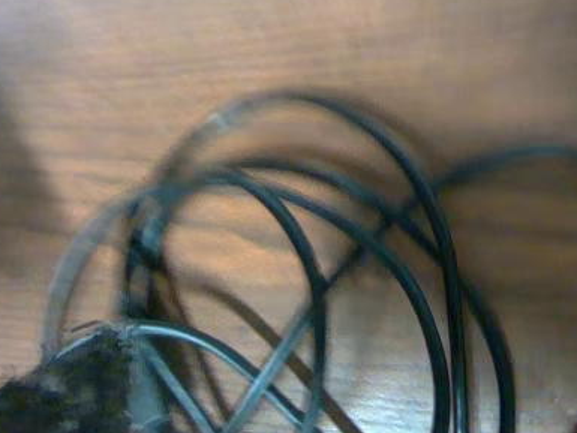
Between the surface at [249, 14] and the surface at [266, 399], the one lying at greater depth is the surface at [249, 14].
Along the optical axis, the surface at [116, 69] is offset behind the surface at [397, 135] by 63 millimeters.
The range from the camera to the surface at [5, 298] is 230 millimeters.
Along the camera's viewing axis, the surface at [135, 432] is 187 millimeters out.
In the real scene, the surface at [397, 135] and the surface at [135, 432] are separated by 143 millimeters, point to point.
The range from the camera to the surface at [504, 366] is 140 millimeters.
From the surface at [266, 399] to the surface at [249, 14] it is 153 millimeters.
